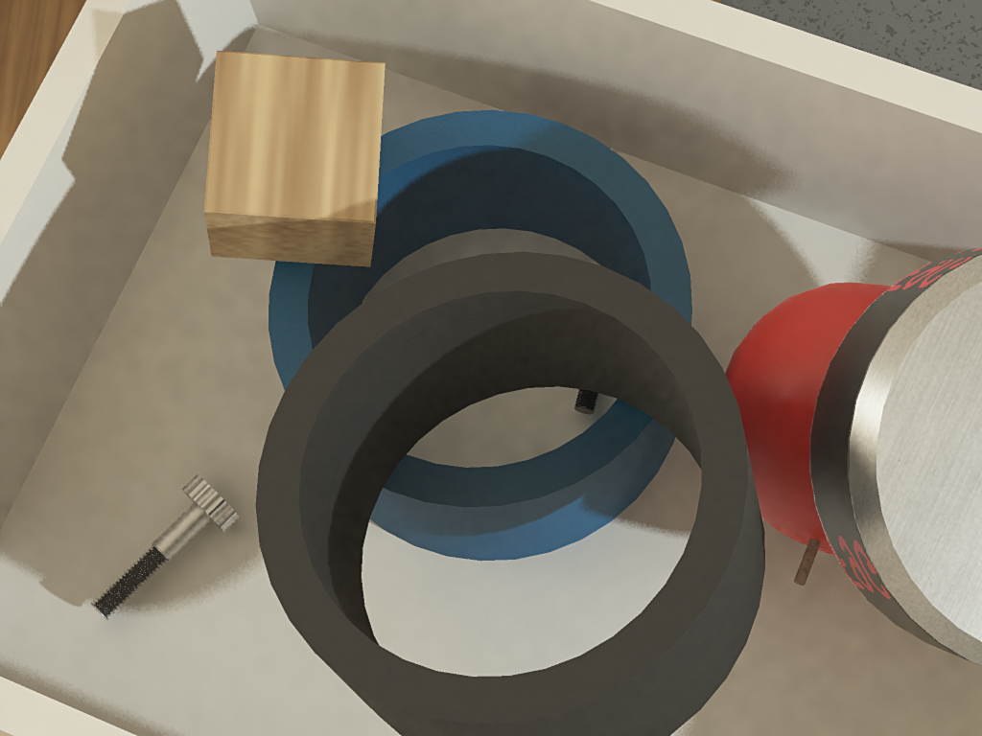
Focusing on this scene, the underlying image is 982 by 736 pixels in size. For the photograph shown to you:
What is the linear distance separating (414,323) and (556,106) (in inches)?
4.79

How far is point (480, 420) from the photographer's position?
0.483 meters

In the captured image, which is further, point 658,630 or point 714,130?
point 714,130

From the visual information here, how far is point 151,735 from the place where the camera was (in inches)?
18.24

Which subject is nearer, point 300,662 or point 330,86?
point 330,86

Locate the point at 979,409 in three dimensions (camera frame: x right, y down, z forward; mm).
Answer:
(92, 8, 377)

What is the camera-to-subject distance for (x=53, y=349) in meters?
0.473

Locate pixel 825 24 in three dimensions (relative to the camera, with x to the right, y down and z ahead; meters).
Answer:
(0.086, -0.089, 0.517)

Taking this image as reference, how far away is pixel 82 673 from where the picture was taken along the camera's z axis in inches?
18.48

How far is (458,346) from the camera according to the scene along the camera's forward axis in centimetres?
40.6

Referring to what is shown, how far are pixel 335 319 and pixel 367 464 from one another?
7.1 centimetres

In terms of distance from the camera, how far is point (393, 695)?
1.177 feet

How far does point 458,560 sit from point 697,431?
11.9 cm

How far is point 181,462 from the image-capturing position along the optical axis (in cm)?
48.5

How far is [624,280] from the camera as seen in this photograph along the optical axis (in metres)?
0.383

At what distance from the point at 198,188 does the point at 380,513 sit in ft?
0.346

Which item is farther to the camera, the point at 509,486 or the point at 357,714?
the point at 357,714

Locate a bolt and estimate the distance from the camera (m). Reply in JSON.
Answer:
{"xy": [171, 541], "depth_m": 0.468}
